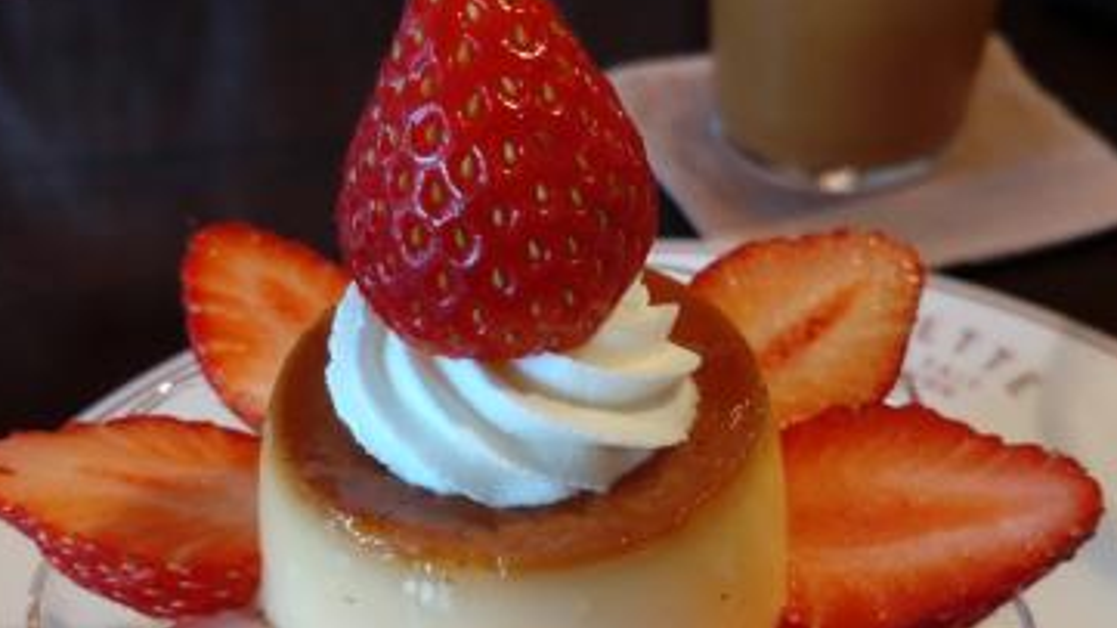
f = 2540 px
Tell me how long the whipped cream swirl at (515,406) is, end to end. Give it in cm.
4.5cm

what depth is the whipped cream swirl at (515,406) at
Give it in cm.
31.1cm

